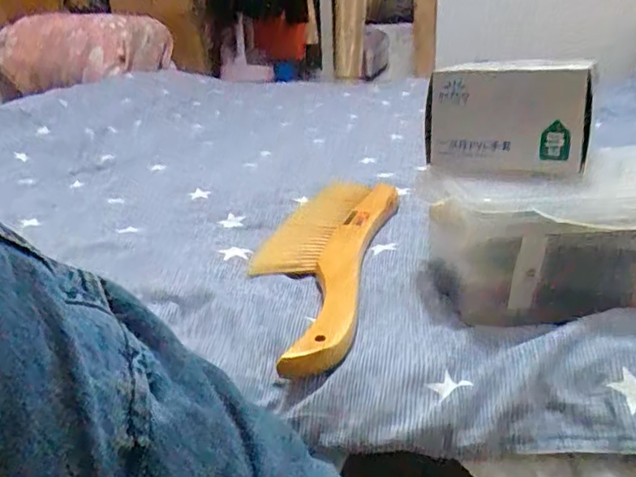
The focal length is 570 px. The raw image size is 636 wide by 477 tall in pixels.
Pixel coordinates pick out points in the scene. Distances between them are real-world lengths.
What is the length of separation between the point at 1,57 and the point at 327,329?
234.8cm

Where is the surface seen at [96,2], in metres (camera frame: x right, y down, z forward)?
(-0.981, -1.044, 2.532)

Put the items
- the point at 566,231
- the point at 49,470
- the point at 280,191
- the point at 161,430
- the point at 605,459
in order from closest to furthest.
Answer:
1. the point at 49,470
2. the point at 161,430
3. the point at 605,459
4. the point at 566,231
5. the point at 280,191

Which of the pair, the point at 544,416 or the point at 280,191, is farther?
the point at 280,191

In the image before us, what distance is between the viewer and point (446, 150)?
0.49 meters

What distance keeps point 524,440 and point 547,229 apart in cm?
14.9

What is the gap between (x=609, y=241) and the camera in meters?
0.41

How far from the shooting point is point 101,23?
7.296 ft

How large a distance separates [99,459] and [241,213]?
528 mm

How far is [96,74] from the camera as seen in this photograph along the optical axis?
207.5cm

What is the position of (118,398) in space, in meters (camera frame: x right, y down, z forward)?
(-0.068, 0.055, 0.195)

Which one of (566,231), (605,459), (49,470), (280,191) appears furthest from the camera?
(280,191)

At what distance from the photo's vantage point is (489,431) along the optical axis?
0.35m

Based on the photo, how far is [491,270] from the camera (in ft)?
1.49

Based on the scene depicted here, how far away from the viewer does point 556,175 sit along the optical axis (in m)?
0.45

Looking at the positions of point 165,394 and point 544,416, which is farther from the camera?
point 544,416

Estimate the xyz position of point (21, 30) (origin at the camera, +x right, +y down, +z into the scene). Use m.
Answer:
(-1.117, -0.785, 2.161)

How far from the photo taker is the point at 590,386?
363mm

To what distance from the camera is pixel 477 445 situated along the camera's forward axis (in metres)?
0.35

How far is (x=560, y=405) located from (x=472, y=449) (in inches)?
2.51

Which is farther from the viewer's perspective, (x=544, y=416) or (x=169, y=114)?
(x=169, y=114)

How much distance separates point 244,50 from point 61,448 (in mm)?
2773

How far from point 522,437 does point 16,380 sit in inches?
11.53
